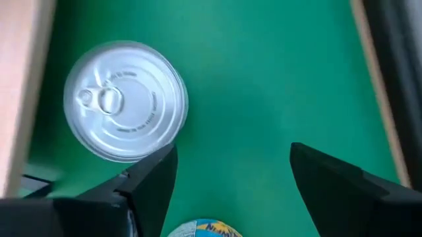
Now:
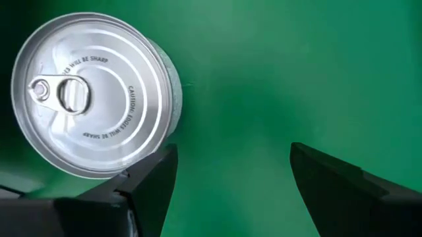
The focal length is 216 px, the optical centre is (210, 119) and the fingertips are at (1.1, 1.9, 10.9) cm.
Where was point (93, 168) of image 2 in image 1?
[122, 155]
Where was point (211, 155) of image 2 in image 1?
[210, 145]
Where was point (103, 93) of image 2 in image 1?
[133, 98]
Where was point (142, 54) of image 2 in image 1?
[162, 70]
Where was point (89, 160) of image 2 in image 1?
[120, 149]
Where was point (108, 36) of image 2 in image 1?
[138, 58]
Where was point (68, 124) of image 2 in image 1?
[105, 122]
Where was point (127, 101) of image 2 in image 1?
[151, 103]
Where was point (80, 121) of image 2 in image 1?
[115, 120]
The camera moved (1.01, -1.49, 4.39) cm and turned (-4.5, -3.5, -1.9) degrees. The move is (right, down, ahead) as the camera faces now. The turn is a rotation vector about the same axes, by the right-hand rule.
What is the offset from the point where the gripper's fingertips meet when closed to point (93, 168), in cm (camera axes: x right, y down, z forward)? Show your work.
Same point in image 1: (122, 155)
Lens distortion: small
Corrected for the turn = (122, 155) rotated by (4.5, 3.5, 1.9) degrees = (137, 135)
Shift in x = 137 - 93 = 44 px
Pixels from centre = 137 - 210 = -73 px
Depth = (focal length * move right - pixels from centre * move ahead) / shift = (216 * 1.01 - (-73) * 4.39) / 44 = (218.16 - (-320.47)) / 44 = 538.63 / 44 = 12.2 cm
Right of the camera = (x - centre x) * depth / focal length = (93 - 210) * 12.2 / 216 = -6.6 cm
Down from the camera = (y - centre y) * depth / focal length = (168 - 119) * 12.2 / 216 = 2.8 cm
From the fingertips = (right, down, depth) - fingertips = (-6.6, 2.8, 12.2) - (1.1, 1.9, 10.9) = (-7.7, 0.9, 1.3) cm
Between the fingers? no
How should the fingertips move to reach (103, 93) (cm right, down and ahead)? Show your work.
Same point in image 1: (133, 98)
Lens distortion: small
Corrected for the turn = (133, 98) rotated by (4.5, 3.5, 1.9) degrees = (148, 79)
Shift in x = 148 - 103 = 45 px
Pixels from centre = 148 - 210 = -62 px
Depth = (focal length * move right - pixels from centre * move ahead) / shift = (216 * 1.01 - (-62) * 4.39) / 45 = (218.16 - (-272.18)) / 45 = 490.34 / 45 = 10.9 cm
Right of the camera = (x - centre x) * depth / focal length = (103 - 210) * 10.9 / 216 = -5.4 cm
Down from the camera = (y - centre y) * depth / focal length = (93 - 119) * 10.9 / 216 = -1.3 cm
From the fingertips = (right, down, depth) - fingertips = (-5.4, -1.3, 10.9) - (1.1, 1.9, 10.9) = (-6.5, -3.2, 0.0) cm
Between the fingers? no
